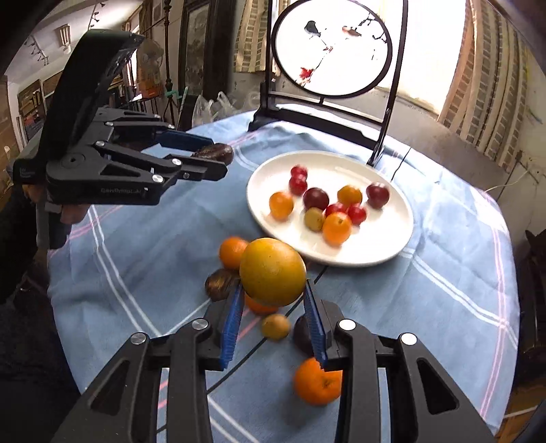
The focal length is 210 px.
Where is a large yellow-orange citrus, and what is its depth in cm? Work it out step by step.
Pixel: (272, 270)
Edges: (239, 267), (306, 278)
Apparent size = sqrt((306 - 239)**2 + (278 - 267)**2) = 68 px
Real size ~ 3.7 cm
Distance = focal length * real size / apparent size = 210 * 3.7 / 68 = 11.4 cm
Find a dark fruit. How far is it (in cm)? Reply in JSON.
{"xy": [214, 151], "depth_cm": 17.0}
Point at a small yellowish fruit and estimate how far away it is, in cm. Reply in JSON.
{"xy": [275, 326], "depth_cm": 17.6}
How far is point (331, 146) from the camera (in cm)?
49.2
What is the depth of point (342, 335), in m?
0.071
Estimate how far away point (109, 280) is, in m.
0.203
